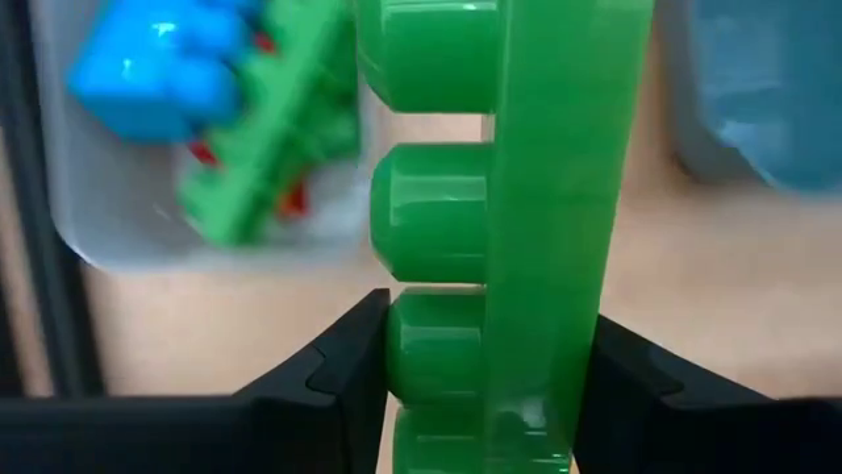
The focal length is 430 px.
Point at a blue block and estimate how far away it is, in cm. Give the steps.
Position in the image: (153, 79)
Edge pixels: (71, 71), (232, 71)
Apparent span = 232 - 71 = 161 px
Actual span ≈ 7.4 cm
Depth = focal length · actual span / apparent span = 430 · 7.4 / 161 = 19.8 cm
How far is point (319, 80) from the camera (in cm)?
20.3
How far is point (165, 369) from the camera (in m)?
0.277
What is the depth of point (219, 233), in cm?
21.1
